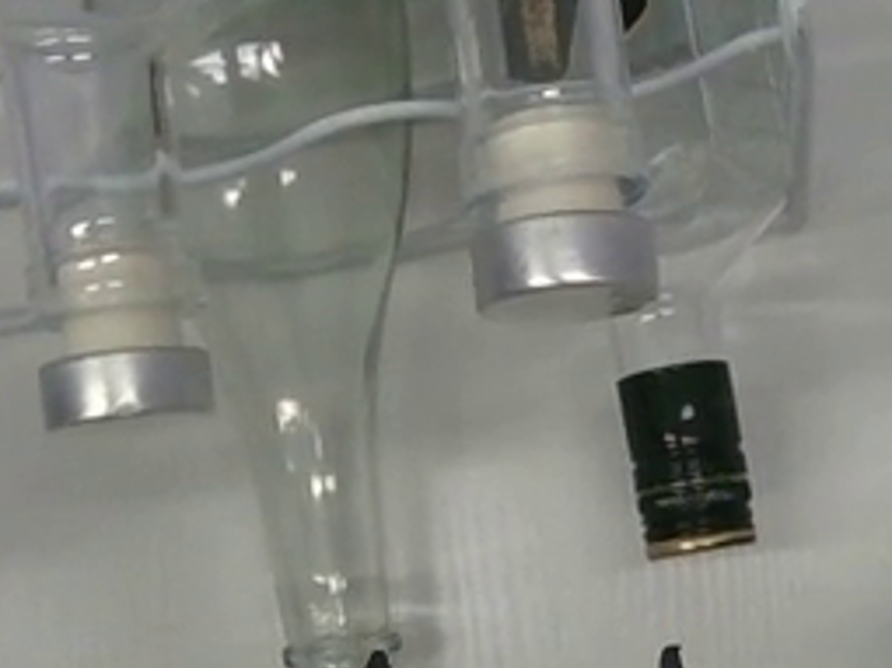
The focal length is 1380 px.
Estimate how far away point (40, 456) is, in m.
0.424
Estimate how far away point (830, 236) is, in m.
0.396
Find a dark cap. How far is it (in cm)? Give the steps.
Pixel: (683, 414)
Opposite edges: (672, 369), (705, 552)
Size in pixels = sqrt((705 - 672)^2 + (552 - 369)^2) = 186 px
Actual size: about 4.6 cm
Depth = focal length * actual size / size in pixels = 1380 * 4.6 / 186 = 34.1 cm
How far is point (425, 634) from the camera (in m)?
0.405
